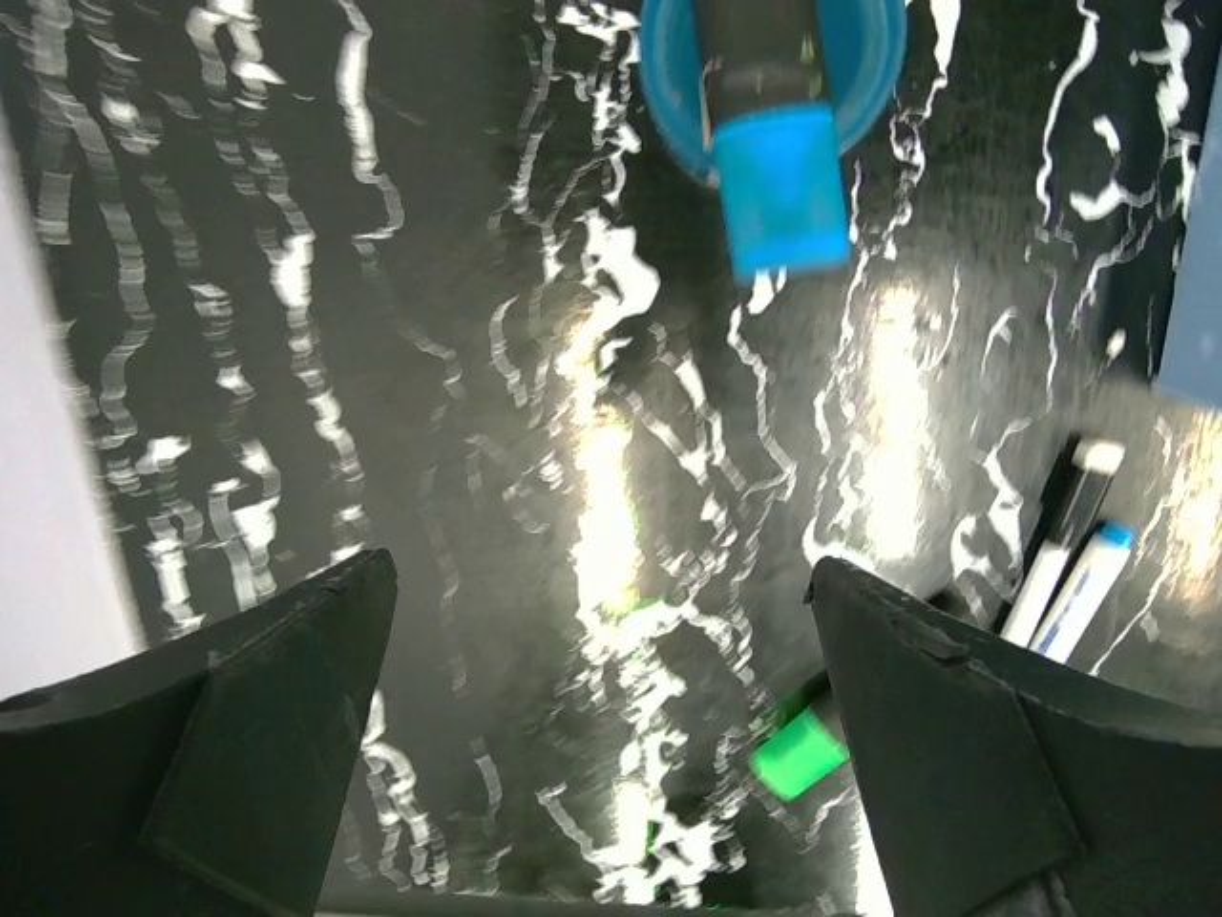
Not the length, the width: how wide is the blue cap at (x=778, y=153)?

Approx. 2.6 cm

How far away does the blue cap at (x=778, y=153) sit from the point where this was shot?

Approx. 16.1 cm

